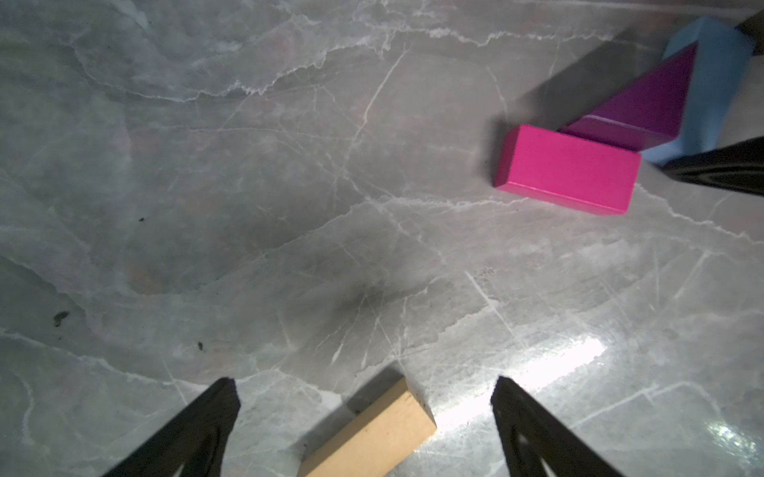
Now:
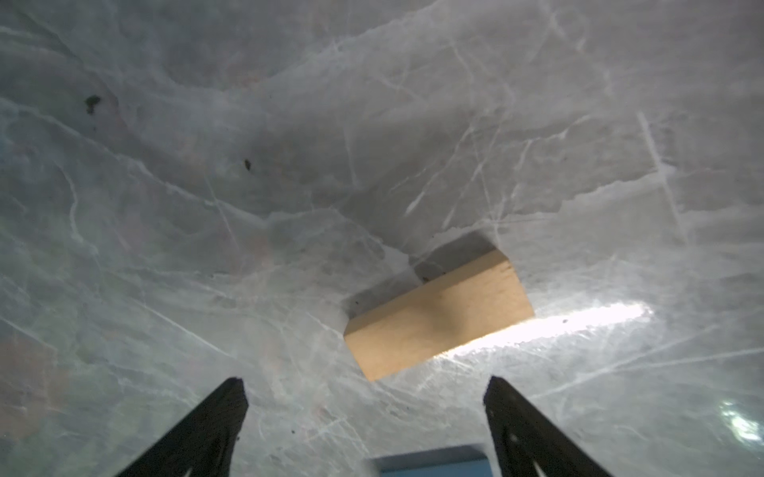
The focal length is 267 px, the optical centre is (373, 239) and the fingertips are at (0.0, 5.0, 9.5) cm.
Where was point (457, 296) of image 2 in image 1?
[378, 427]
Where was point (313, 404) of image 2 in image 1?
out of view
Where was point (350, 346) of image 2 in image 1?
out of view
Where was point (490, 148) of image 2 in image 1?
[381, 306]
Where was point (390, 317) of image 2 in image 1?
[331, 458]
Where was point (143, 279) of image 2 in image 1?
[97, 469]
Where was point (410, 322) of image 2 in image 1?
[348, 457]
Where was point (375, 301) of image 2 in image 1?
[320, 440]
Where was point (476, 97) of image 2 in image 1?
[364, 275]
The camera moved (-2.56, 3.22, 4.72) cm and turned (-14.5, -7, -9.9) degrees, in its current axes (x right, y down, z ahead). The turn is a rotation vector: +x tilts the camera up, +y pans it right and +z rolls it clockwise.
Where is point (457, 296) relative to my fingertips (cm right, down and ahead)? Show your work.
Same point in image 1: (378, 427)
Lens distortion: small
With the camera's turn undone = (378, 427) rotated by (14.5, 7, 9.9) degrees = (385, 341)
Disparity in x = 385 - 457 = -72 px
Pixels from centre = 385 - 373 = 12 px
Depth = (focal length × move right - pixels from centre × move ahead) / disparity = (267 × (-2.56) - 12 × 4.72) / (-72) = (-683.52 - 56.64) / (-72) = -740.16 / (-72) = 10.3 cm
Right of the camera = (x - centre x) × depth / focal length = (457 - 373) × 10.3 / 267 = 3.2 cm
Down from the camera = (y - centre y) × depth / focal length = (296 - 239) × 10.3 / 267 = 2.2 cm
From the fingertips = (right, down, depth) - fingertips = (3.2, 2.2, 10.3) - (0.0, 5.0, 9.5) = (3.2, -2.8, 0.8) cm
Would closing now pinch that exact spot? no
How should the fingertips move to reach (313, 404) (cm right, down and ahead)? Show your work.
Same point in image 1: out of view, so can't triangulate
Depth by eye ≈ 14.8 cm
Right of the camera ≈ -3.3 cm
Down from the camera ≈ 8.5 cm
From the fingertips = (right, down, depth) - fingertips = (-3.3, 8.5, 14.8) - (0.0, 5.0, 9.5) = (-3.3, 3.5, 5.3) cm
Would closing now pinch that exact spot? no
